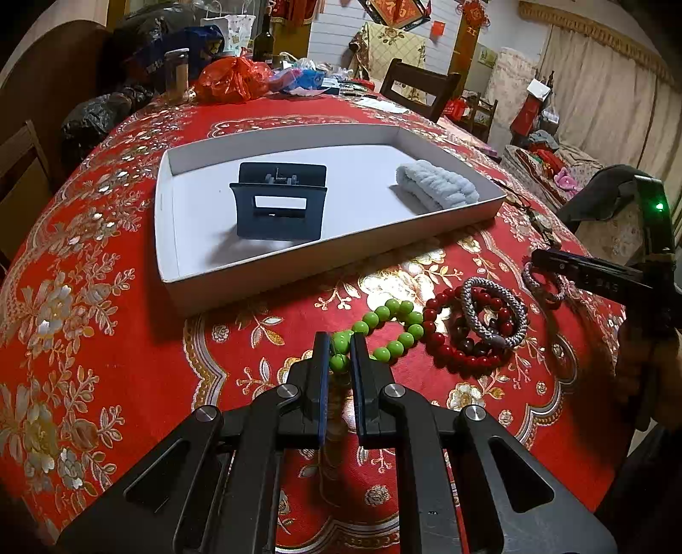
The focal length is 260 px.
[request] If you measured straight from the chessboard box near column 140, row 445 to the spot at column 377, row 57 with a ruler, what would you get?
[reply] not visible
